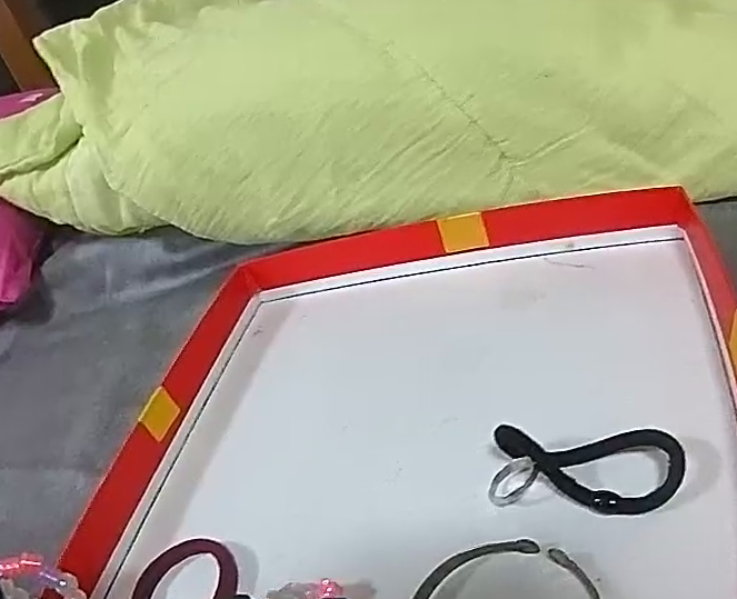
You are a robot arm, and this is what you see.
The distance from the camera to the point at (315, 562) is 23.5 cm.
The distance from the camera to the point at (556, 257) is 35.7 cm.
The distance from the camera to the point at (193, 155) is 46.2 cm.
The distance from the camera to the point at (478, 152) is 41.4 cm.
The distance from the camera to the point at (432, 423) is 27.9 cm.
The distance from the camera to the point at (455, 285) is 36.6 cm.
